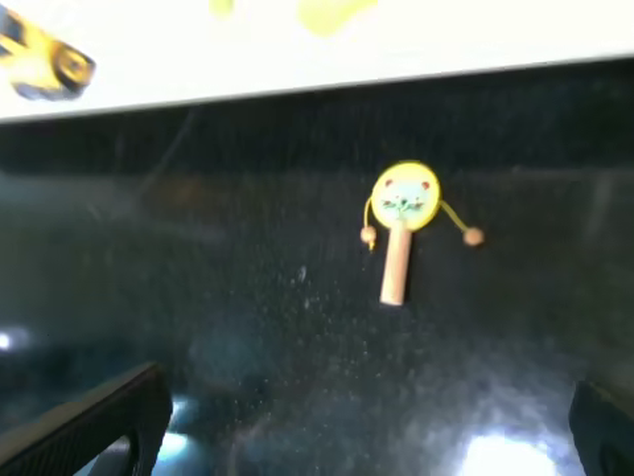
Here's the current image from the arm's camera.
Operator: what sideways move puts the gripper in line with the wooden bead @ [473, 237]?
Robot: I'd say 0.059 m to the right.
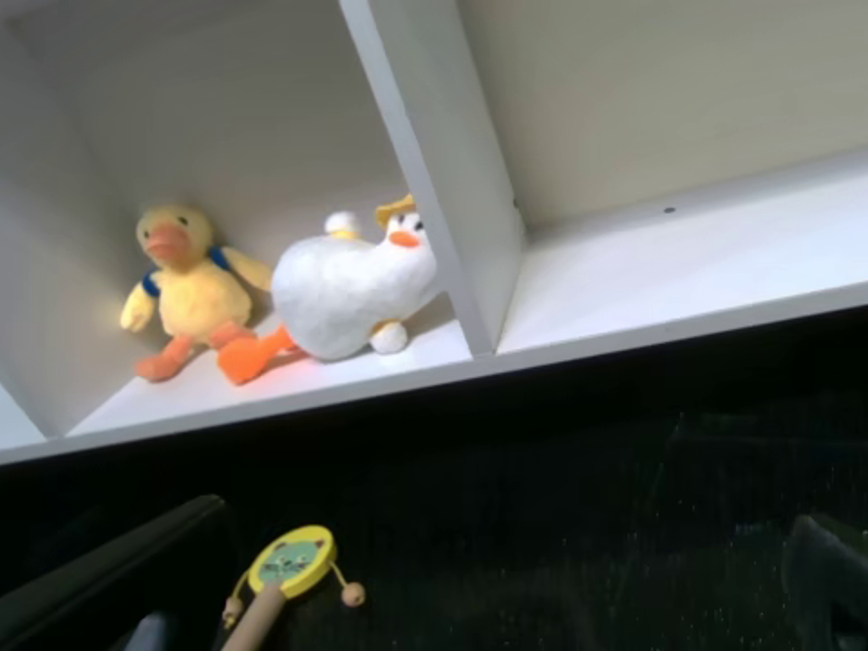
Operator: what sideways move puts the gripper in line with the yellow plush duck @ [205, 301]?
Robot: I'd say 0.242 m to the left.
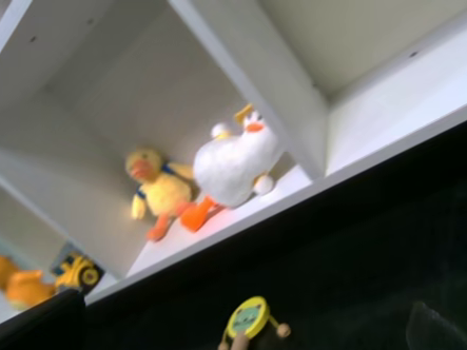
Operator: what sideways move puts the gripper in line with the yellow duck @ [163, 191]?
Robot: I'd say 0.132 m to the left.
